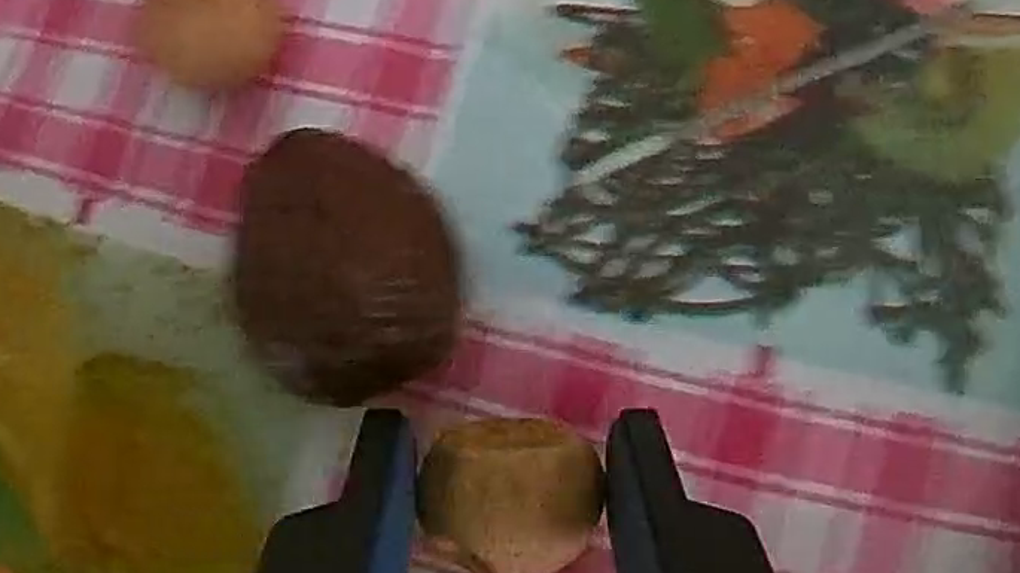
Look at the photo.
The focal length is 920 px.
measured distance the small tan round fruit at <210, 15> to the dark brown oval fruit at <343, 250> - 5 centimeters
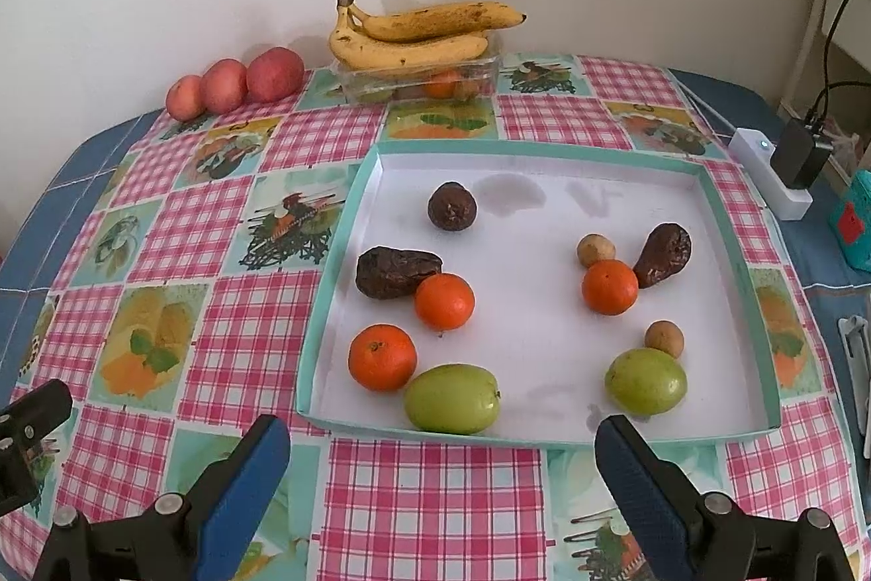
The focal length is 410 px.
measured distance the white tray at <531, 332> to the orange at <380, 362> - 10 centimeters
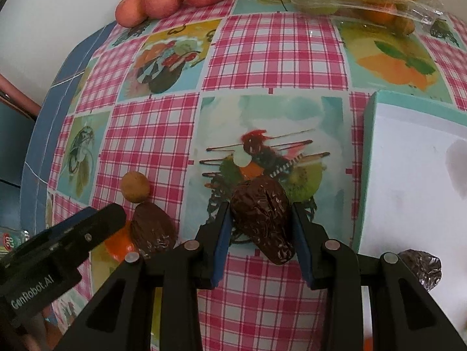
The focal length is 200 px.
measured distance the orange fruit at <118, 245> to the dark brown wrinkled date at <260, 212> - 11 centimeters
